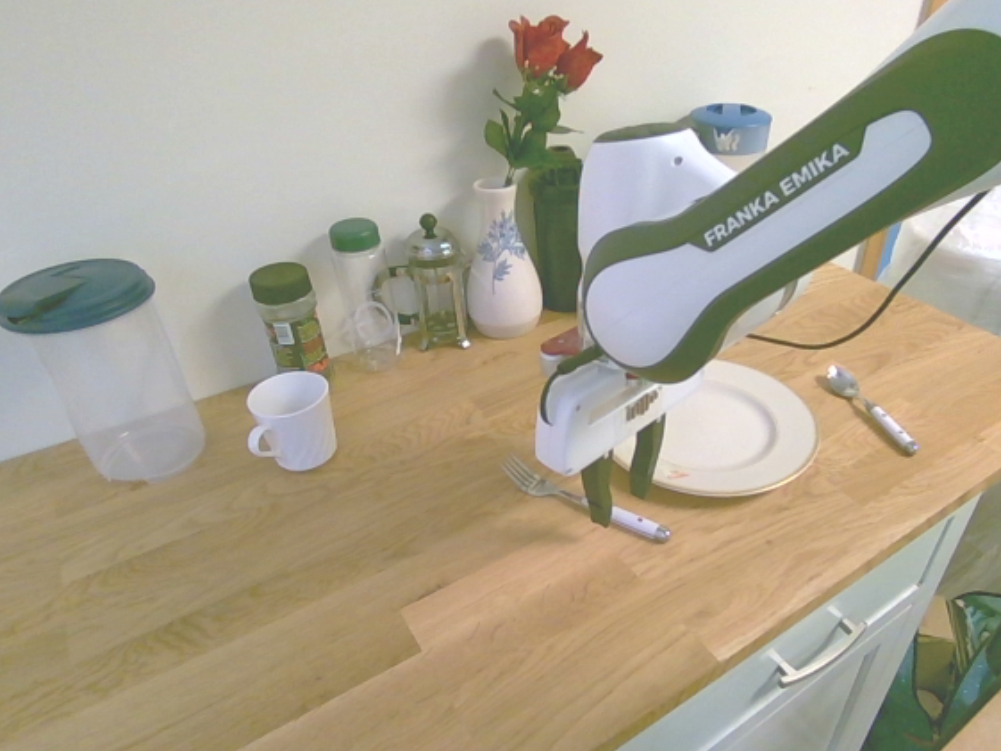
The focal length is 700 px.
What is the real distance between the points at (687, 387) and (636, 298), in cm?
27.1
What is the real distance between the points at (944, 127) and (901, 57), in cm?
3.7
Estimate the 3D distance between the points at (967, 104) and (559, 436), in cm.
33.9
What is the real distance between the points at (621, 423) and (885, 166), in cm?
32.0
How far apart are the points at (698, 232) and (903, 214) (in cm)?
9.7
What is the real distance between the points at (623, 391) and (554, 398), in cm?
7.3
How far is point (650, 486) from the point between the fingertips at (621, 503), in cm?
3.4
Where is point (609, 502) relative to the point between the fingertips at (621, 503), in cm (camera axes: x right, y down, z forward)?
-1.5, -0.7, -4.1
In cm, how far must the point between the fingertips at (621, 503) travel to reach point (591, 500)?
4.9
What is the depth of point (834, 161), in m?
0.319
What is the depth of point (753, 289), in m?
0.364
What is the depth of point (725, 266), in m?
0.367
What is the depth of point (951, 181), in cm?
30.1
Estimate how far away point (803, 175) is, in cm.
32.8
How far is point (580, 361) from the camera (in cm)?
54.2
